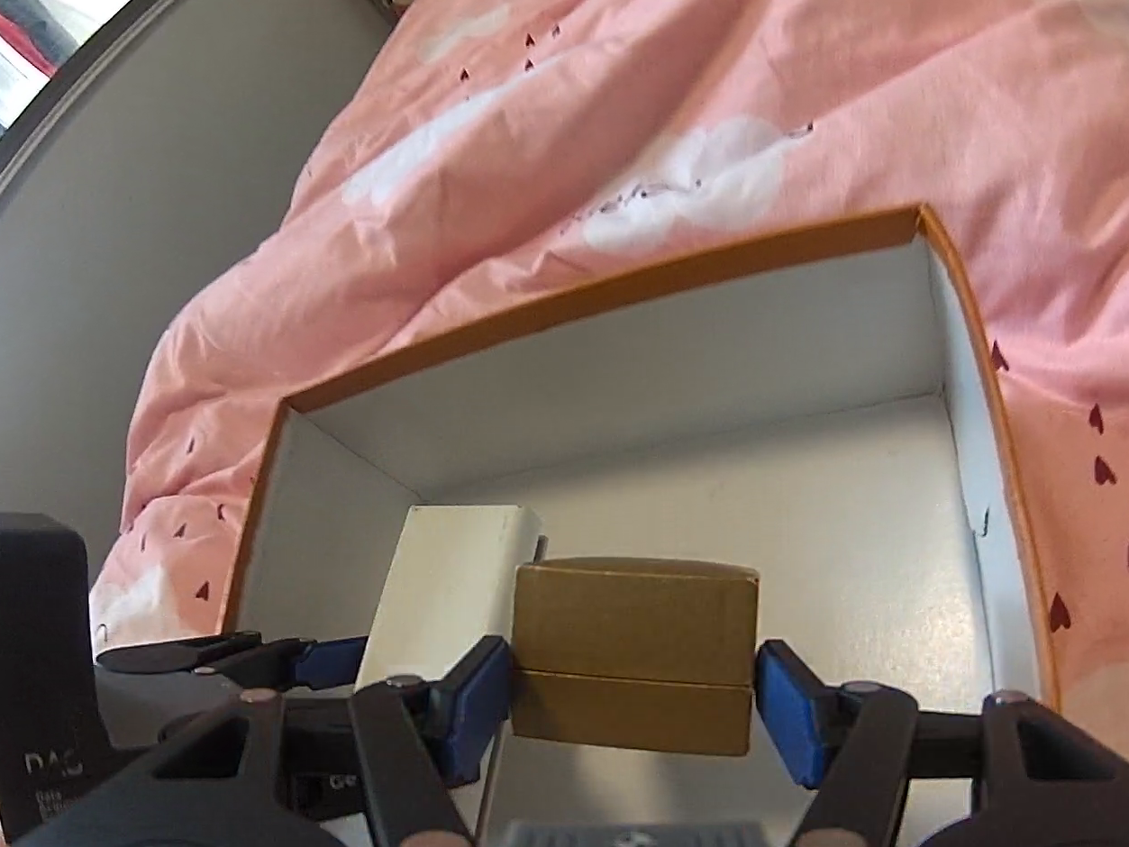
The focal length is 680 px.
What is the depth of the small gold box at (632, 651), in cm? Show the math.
Physical size ≈ 3.9 cm
Endpoints: (626, 747), (639, 559)
Size in pixels = √((639 - 626)² + (747 - 559)²) = 188 px
Distance from the camera = focal length · physical size / size in pixels = 680 · 3.9 / 188 = 14.1 cm
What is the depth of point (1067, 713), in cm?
20.1
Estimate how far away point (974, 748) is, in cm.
8.2
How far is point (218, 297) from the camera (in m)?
0.466
